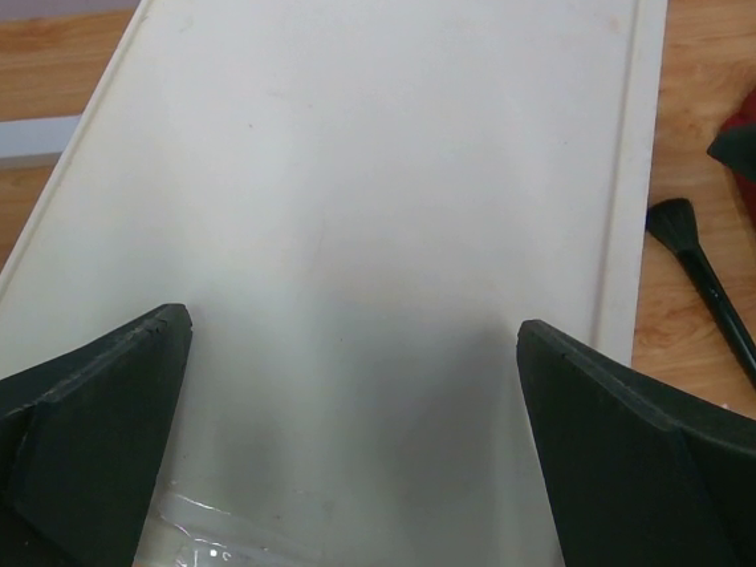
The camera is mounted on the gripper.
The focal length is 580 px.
In the photo, does the black brush appear to the left of the hand?
No.
How far in the gripper's pointing direction does the black brush lie beyond the fingertips?
The forward offset of the black brush from the gripper's fingertips along the tool axis is 21.6 cm.
